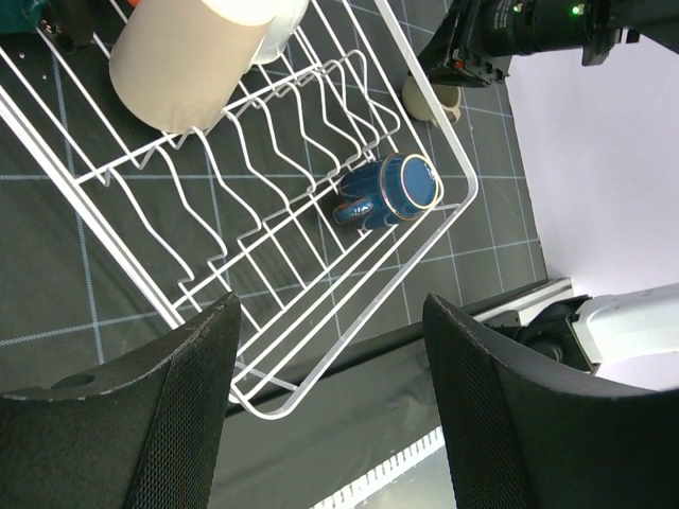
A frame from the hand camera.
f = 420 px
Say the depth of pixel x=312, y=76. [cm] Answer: 44.6 centimetres
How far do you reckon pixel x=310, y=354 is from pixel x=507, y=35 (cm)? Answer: 35.5 centimetres
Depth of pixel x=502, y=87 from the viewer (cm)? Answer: 70.7 centimetres
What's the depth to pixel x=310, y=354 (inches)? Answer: 15.8 inches
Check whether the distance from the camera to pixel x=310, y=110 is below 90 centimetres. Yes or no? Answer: yes
